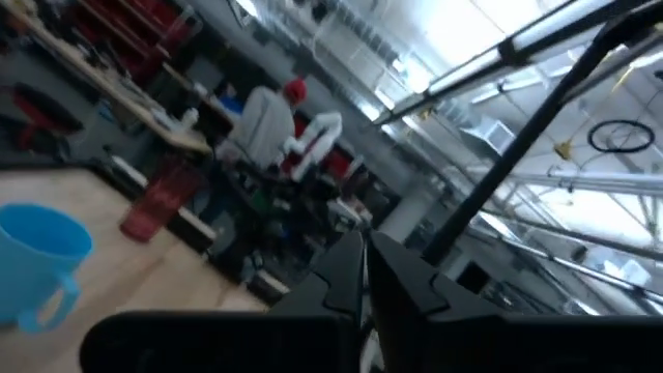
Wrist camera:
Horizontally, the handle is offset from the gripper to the left.
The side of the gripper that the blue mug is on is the left.
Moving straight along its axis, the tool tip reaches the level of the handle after 168 mm.
